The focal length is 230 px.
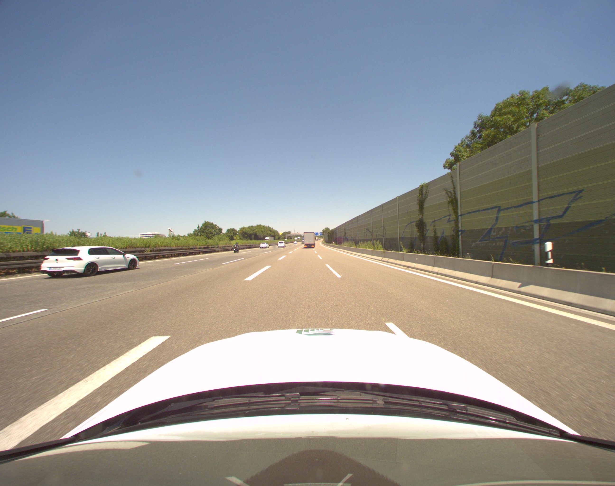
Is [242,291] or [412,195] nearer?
[242,291]

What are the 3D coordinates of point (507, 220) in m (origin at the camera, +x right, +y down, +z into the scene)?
(8.03, -0.87, 9.45)

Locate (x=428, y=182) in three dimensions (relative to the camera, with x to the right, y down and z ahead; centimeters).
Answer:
(774, -388, 1521)

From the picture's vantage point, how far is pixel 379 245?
2177cm

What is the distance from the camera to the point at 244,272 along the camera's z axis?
12438mm

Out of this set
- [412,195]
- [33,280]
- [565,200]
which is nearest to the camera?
[565,200]

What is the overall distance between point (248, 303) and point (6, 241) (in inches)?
591

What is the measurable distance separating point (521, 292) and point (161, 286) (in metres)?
11.7

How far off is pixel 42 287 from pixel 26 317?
16.2 ft

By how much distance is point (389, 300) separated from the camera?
5.87 metres

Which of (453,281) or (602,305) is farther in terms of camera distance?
(453,281)

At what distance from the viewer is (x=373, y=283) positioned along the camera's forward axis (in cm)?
846

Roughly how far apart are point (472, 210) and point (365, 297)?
343 inches

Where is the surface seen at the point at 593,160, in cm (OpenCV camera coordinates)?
(805, -229, 658)

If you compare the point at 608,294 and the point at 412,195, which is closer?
the point at 608,294

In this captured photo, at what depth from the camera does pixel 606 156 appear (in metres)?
6.32

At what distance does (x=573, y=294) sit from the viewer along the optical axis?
5447 millimetres

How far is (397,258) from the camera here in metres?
15.9

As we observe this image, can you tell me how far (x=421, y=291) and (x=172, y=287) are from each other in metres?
8.26

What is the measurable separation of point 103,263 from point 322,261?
44.6ft

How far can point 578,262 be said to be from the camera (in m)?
7.04

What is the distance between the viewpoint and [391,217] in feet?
71.9

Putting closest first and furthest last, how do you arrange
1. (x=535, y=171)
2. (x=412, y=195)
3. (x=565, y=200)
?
(x=565, y=200)
(x=535, y=171)
(x=412, y=195)
